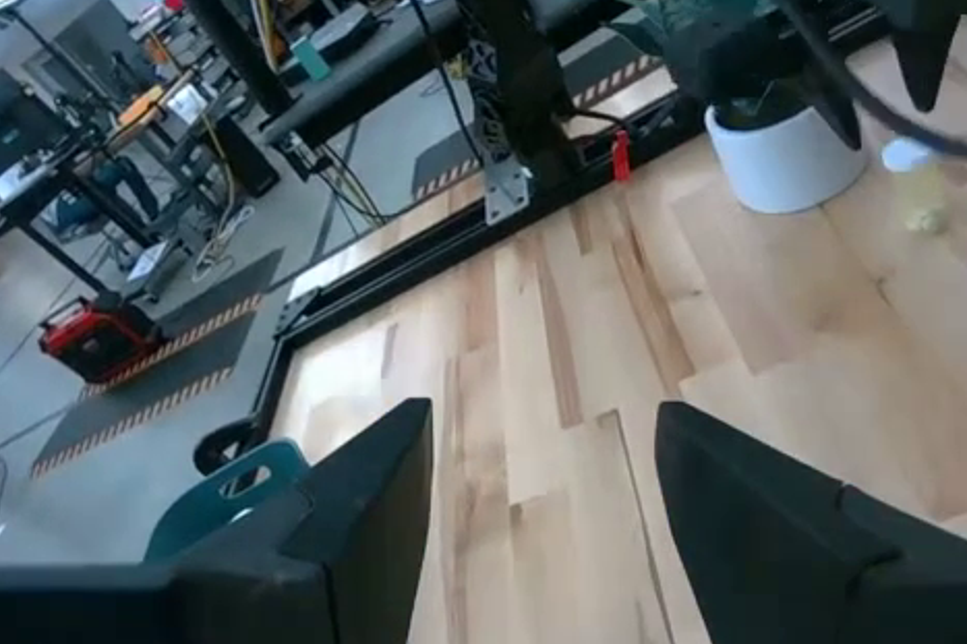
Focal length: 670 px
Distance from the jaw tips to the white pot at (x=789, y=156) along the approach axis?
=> about 14.6 in
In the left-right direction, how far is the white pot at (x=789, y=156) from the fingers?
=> right 7.8 in
